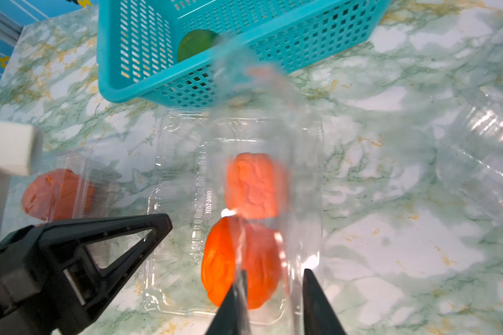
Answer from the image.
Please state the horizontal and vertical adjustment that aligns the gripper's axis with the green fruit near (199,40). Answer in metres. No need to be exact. Left 0.09 m, up 0.10 m.
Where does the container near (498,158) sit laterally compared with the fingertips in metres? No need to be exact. Right 0.23 m.
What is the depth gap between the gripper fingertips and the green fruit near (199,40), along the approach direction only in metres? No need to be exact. Roughly 0.24 m.
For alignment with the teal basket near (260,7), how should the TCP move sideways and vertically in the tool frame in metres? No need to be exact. Left 0.02 m, up 0.14 m.
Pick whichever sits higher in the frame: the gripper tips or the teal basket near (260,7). The teal basket near (260,7).
